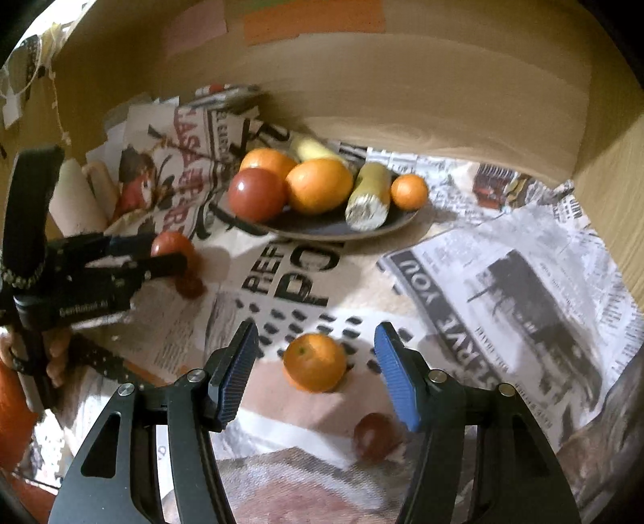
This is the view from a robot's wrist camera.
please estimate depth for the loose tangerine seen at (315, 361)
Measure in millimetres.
approx. 117 mm

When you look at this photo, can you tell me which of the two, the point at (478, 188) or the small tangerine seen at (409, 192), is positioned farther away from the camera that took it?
the point at (478, 188)

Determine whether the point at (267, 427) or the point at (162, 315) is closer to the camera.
the point at (267, 427)

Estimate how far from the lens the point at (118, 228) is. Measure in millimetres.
approx. 266 mm

